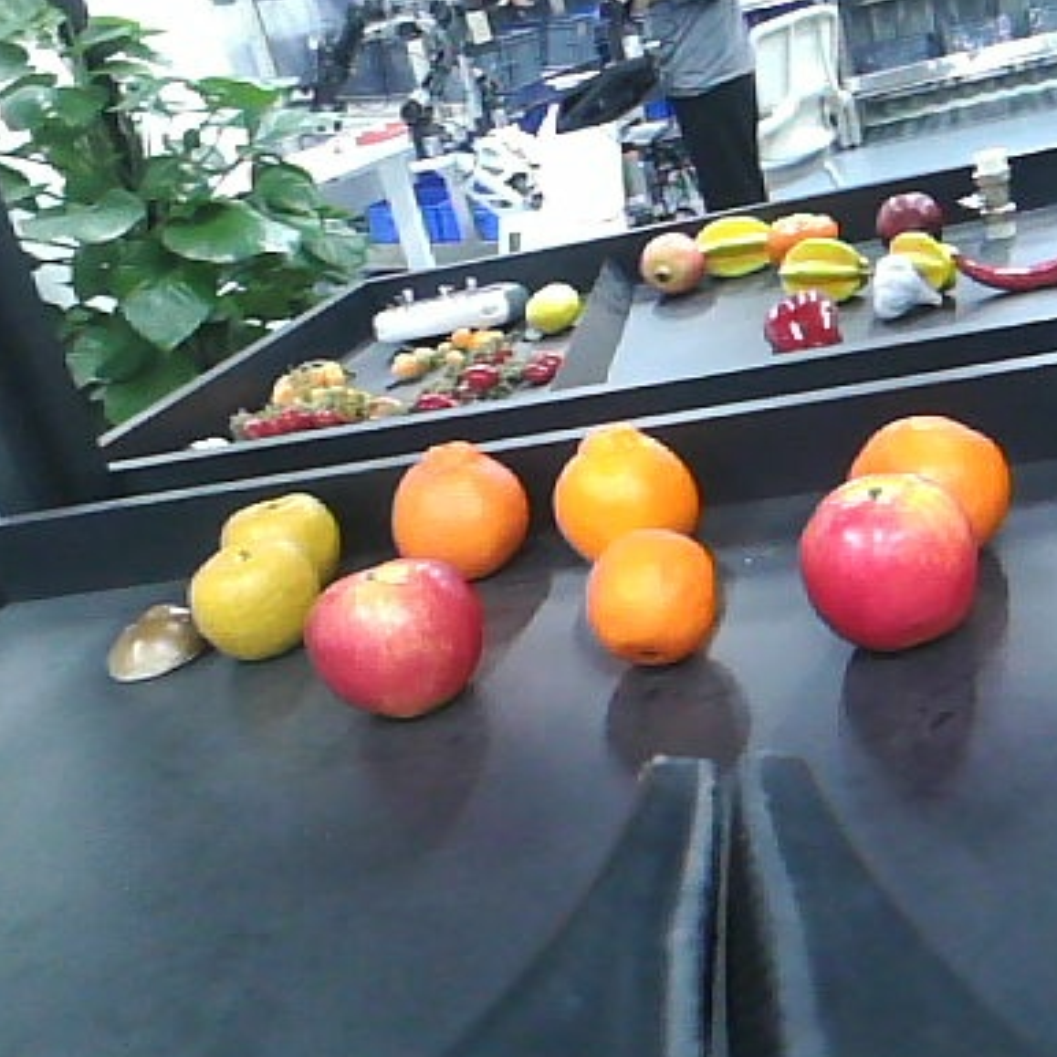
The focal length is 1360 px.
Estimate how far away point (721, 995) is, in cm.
12.6
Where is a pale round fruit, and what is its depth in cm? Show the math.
Location: (297, 518)
Edge pixels: (238, 509), (338, 548)
Apparent span = √((338 − 238)² + (548 − 509)²) = 107 px
Actual span ≈ 7.7 cm
Distance = focal length × actual span ÷ apparent span = 1360 × 7.7 ÷ 107 = 97.9 cm
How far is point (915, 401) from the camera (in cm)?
93.8
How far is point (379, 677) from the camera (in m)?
0.751
